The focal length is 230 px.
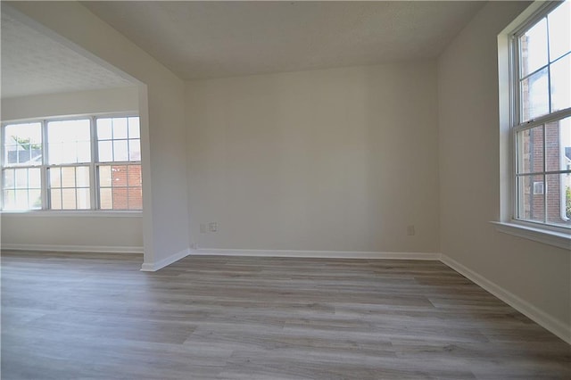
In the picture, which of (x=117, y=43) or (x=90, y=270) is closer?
(x=117, y=43)

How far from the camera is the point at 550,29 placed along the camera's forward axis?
1690 mm

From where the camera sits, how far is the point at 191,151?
12.0 feet

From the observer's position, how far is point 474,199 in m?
2.42

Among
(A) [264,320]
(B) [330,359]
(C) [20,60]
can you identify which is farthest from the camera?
(C) [20,60]

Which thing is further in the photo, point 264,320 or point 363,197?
point 363,197

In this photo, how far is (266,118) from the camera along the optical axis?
349cm

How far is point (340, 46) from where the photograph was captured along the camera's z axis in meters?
2.78

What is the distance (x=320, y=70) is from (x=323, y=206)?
1950mm

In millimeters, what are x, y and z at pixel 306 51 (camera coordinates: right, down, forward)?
(259, -1711, 2873)

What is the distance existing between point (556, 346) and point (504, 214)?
99 cm

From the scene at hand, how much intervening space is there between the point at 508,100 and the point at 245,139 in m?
2.96

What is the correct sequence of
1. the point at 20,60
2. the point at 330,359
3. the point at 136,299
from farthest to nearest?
the point at 20,60
the point at 136,299
the point at 330,359

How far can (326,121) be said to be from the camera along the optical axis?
3.35 metres

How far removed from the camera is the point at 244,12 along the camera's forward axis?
2205 mm

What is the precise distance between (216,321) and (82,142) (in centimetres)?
416

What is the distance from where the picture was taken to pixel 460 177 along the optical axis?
2646 mm

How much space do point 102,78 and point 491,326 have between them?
5328 millimetres

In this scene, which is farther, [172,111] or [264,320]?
[172,111]

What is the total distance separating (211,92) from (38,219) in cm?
383

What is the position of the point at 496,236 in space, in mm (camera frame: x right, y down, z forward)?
(1901, 422, 2100)

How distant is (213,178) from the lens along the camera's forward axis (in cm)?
363

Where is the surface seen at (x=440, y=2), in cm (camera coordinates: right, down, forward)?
(140, -170, 211)
